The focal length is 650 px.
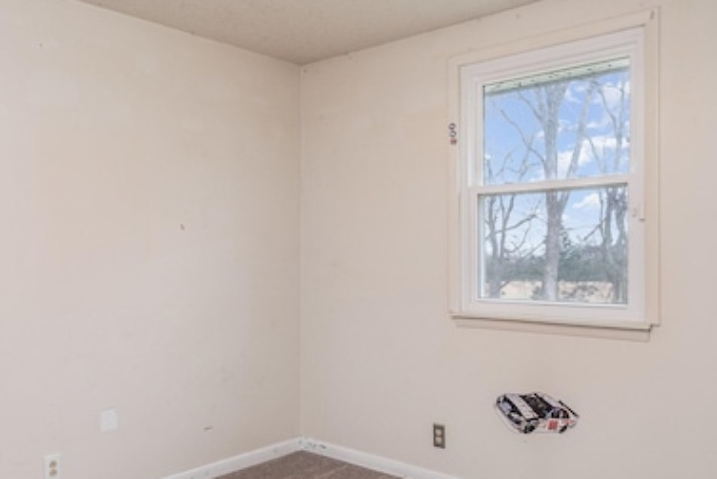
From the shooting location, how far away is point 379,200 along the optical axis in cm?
377

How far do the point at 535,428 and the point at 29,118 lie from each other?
2742mm

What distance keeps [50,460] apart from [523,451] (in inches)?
87.5

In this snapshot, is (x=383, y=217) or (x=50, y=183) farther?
(x=383, y=217)

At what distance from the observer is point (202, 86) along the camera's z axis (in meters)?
3.53

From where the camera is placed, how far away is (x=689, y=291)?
2.84 meters

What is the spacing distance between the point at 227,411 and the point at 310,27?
2.17 meters

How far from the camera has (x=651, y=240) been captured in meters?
2.91

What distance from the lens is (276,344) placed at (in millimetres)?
3963

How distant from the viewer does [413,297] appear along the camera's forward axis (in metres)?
3.63

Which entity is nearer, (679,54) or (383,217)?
(679,54)

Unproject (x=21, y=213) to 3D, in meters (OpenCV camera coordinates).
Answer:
(-1.49, -0.11, 2.72)

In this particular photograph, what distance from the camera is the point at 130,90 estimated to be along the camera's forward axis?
317cm

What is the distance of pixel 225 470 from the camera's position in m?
3.58

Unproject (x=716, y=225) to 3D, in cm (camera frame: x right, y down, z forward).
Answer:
(142, -6, 278)

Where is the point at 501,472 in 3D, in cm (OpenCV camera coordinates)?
(69, 115, 330)

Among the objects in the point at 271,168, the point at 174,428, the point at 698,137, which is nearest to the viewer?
the point at 698,137

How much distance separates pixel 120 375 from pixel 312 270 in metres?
1.40

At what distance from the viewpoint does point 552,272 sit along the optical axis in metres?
3.24

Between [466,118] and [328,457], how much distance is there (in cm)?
214

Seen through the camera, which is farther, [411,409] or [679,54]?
[411,409]

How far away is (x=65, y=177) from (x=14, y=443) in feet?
3.96

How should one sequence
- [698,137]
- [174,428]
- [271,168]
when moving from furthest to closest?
[271,168] → [174,428] → [698,137]
